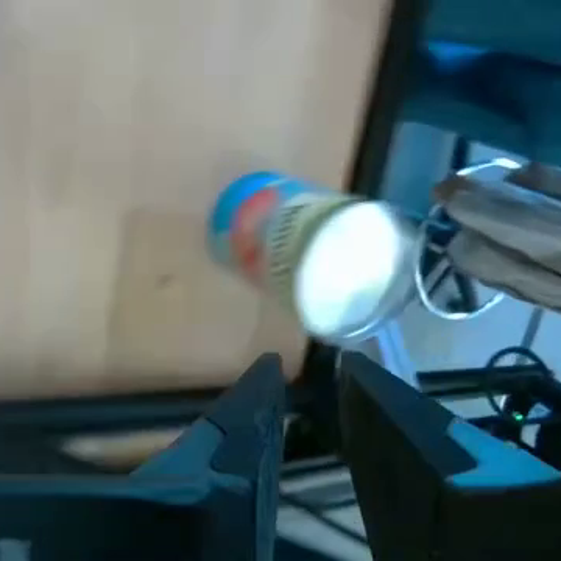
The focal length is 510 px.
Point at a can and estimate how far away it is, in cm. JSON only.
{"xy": [314, 242], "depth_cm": 21.1}
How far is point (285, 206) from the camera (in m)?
0.235
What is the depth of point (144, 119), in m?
0.256
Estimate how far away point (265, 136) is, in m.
0.291
